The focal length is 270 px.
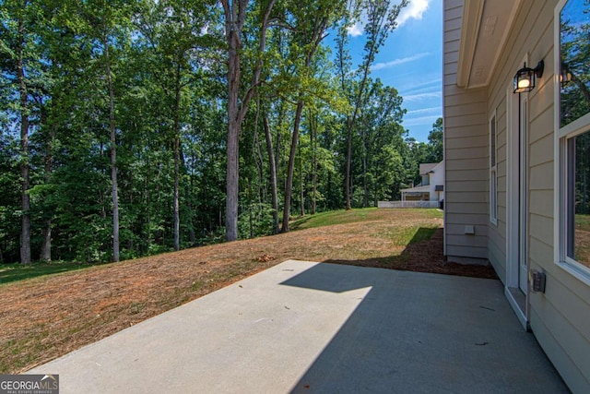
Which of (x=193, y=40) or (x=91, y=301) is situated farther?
(x=193, y=40)

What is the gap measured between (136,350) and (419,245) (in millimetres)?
5555

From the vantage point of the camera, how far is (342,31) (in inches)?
659

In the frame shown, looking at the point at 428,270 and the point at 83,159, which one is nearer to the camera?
the point at 428,270

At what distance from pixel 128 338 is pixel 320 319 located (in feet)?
5.67

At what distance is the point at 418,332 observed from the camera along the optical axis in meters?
2.37

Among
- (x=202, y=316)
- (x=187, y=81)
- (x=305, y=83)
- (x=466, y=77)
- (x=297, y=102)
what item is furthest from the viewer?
(x=187, y=81)

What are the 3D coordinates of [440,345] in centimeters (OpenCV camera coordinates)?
(116, 118, 216)

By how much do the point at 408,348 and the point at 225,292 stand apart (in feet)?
7.48

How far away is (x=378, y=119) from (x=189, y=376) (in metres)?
34.5

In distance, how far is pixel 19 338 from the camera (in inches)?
98.6

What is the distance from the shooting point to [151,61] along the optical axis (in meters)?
11.4

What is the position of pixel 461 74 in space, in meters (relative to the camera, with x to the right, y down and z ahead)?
(2.58, -1.90, 4.20)

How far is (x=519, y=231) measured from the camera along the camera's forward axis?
3.01m

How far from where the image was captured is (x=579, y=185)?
153 centimetres

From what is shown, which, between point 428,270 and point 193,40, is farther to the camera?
point 193,40

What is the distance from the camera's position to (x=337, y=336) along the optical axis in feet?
7.61

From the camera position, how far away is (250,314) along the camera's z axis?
2822mm

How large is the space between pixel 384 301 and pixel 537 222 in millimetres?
1634

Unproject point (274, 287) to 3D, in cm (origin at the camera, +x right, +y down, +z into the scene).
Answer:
(-28, 122, 367)

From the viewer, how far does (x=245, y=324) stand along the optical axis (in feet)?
8.51

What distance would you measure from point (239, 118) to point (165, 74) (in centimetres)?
553

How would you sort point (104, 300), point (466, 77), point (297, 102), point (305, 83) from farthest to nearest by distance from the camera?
point (297, 102) → point (305, 83) → point (466, 77) → point (104, 300)
